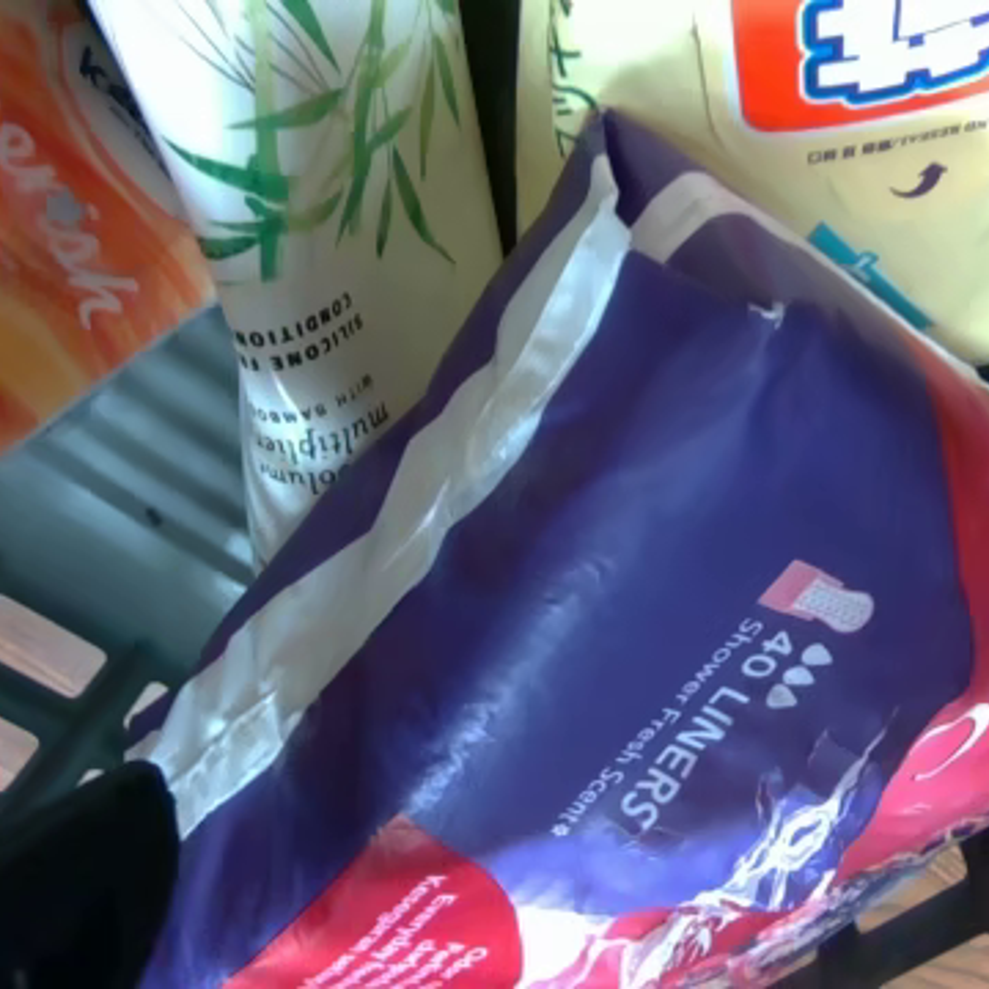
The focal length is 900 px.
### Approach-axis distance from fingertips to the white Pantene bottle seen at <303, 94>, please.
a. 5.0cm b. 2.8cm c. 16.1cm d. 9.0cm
a. 5.0cm

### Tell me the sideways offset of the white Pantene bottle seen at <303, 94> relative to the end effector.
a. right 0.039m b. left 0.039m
b. left 0.039m

